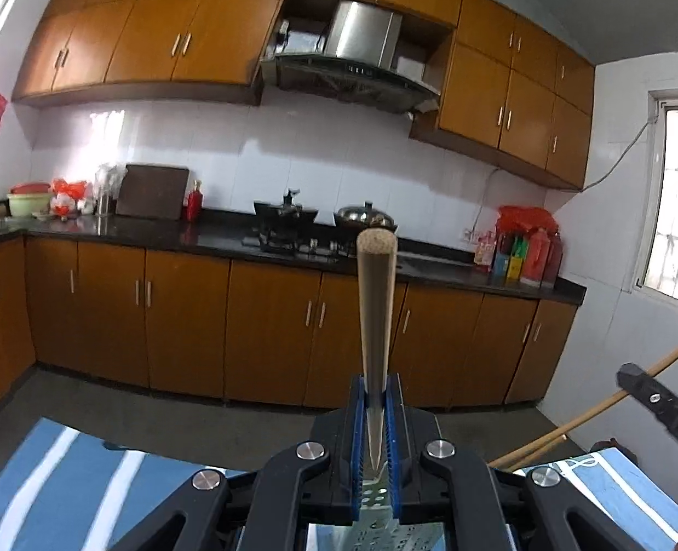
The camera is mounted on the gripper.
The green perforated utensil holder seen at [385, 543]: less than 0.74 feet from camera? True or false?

false

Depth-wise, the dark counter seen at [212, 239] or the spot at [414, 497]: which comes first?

the spot at [414, 497]

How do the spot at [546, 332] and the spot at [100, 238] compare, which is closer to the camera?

the spot at [100, 238]

